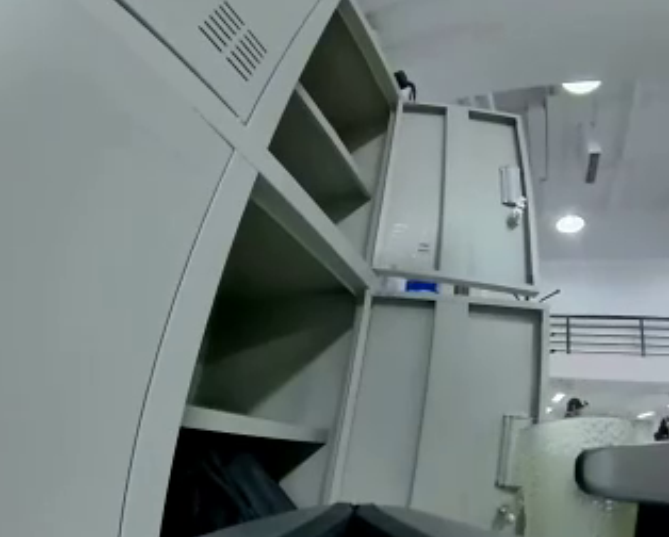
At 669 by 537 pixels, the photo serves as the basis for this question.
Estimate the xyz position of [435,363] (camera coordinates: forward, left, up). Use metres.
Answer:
(0.396, -0.133, -0.120)

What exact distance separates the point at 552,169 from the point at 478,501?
5647 millimetres

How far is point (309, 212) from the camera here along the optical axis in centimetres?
36.0

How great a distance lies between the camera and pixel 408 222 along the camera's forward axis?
1.762ft

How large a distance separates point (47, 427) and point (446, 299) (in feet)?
1.43

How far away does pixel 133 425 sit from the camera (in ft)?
0.54

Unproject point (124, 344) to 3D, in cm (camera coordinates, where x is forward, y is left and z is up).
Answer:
(17.2, 12.7, -4.0)

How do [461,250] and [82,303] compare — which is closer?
[82,303]

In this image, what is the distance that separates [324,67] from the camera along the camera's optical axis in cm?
62.3

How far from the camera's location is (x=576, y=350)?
528.2cm

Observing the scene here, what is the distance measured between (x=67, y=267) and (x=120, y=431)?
10.0cm

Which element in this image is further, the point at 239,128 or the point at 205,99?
the point at 239,128

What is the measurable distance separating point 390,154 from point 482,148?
184mm

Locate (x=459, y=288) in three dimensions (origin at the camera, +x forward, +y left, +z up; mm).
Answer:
(459, -183, -25)

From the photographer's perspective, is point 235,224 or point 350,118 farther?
point 350,118

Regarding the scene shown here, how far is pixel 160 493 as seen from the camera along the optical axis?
166 mm

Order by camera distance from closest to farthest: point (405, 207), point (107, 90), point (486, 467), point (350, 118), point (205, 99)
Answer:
point (107, 90) < point (205, 99) < point (486, 467) < point (405, 207) < point (350, 118)

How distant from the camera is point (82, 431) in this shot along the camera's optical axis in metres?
0.14

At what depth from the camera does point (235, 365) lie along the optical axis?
23.65 inches

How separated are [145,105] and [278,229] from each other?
0.22 meters

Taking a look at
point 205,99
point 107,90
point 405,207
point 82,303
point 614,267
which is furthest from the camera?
point 614,267

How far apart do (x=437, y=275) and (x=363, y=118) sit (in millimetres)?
438

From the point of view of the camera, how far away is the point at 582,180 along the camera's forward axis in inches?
175.17
